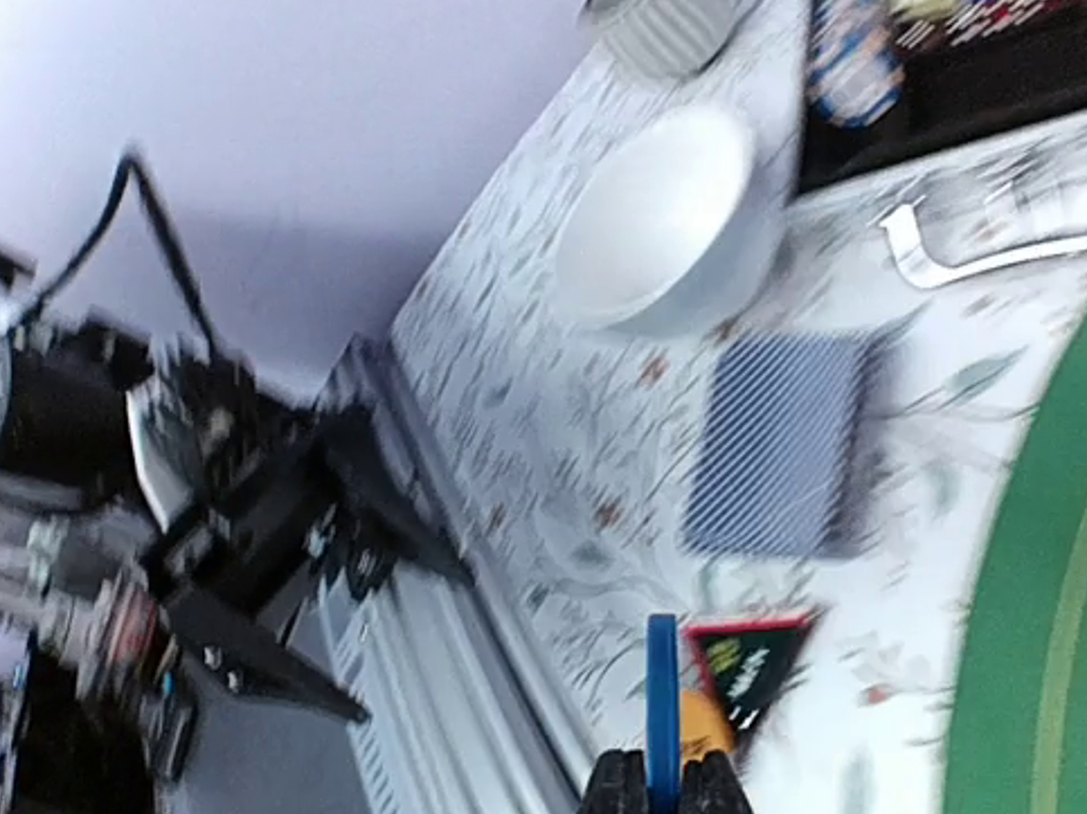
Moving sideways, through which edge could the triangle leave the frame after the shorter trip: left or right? right
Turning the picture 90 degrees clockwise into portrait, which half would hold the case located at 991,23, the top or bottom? bottom
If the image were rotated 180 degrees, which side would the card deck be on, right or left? left
